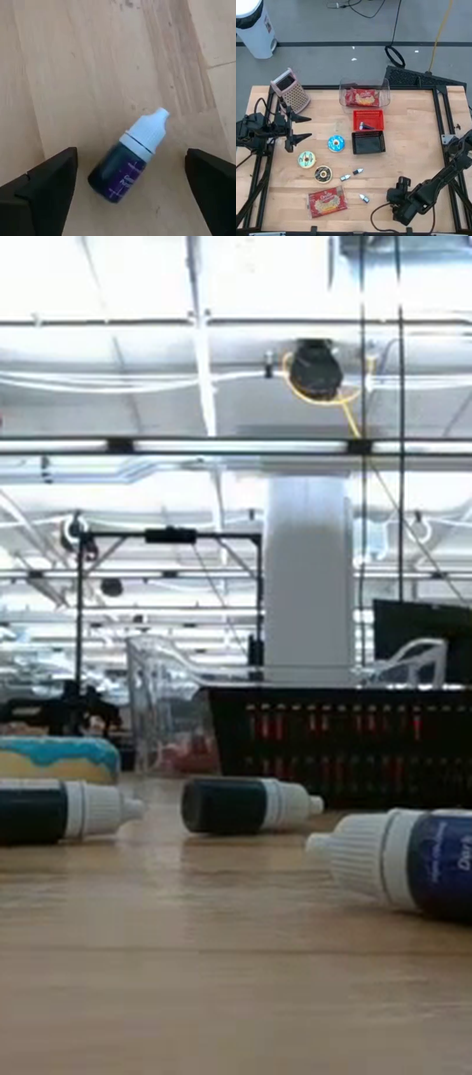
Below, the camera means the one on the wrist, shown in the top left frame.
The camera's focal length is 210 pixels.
- Check the distance from my fingertips to the small dark dropper bottle at (128, 164).
- 0.5 inches
